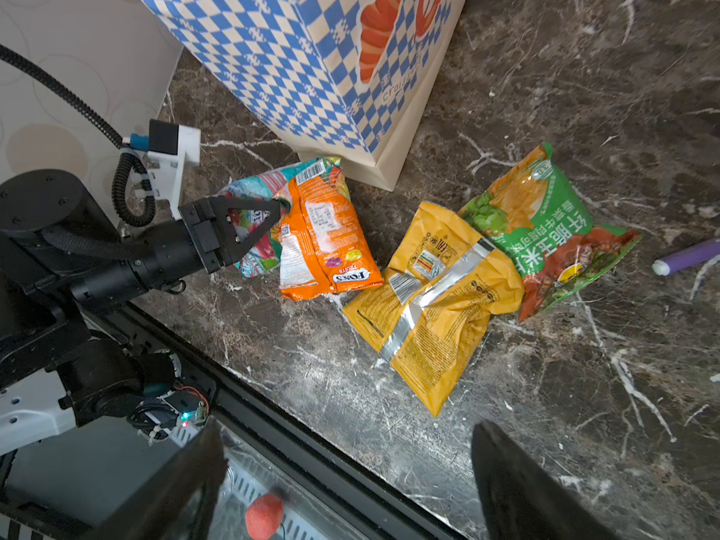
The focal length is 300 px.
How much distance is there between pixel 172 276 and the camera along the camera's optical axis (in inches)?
11.51

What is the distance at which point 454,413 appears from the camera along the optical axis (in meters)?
0.36

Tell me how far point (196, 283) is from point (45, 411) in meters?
0.23

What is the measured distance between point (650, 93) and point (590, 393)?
11.95 inches

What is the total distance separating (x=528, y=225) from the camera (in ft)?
1.03

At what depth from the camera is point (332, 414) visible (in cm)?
39.8

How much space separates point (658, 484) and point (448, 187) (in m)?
0.34

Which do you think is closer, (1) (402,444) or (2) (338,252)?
(2) (338,252)

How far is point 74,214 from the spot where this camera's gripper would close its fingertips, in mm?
248

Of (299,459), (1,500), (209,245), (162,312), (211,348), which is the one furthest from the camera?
(1,500)

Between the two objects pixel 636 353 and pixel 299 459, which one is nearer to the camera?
pixel 636 353

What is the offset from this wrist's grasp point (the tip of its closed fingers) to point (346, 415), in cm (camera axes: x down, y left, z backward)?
(12.5, 1.5, -29.7)

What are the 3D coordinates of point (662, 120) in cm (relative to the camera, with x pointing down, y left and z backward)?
(-14.6, -31.6, -32.9)

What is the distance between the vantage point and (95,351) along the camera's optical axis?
36.4 cm

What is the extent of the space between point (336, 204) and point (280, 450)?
12.87 inches

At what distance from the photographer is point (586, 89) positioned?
0.35 m

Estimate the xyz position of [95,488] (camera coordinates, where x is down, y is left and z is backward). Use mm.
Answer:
(351, 457, -503)

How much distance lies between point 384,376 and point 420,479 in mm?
113

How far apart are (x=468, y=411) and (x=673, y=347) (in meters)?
0.20

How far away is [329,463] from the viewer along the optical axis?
0.40 m

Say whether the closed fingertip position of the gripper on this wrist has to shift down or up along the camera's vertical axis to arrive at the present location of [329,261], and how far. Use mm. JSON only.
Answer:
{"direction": "up", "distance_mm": 59}

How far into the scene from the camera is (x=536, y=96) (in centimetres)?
36.8

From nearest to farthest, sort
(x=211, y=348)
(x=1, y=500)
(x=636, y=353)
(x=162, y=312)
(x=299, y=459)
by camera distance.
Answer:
1. (x=636, y=353)
2. (x=299, y=459)
3. (x=211, y=348)
4. (x=162, y=312)
5. (x=1, y=500)

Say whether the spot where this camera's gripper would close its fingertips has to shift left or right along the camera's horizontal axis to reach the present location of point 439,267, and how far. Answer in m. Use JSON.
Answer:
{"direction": "right", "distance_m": 0.085}

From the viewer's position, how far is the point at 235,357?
17.78 inches

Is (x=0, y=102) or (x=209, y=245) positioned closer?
(x=209, y=245)

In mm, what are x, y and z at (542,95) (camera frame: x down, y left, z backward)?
(-193, -214, -366)
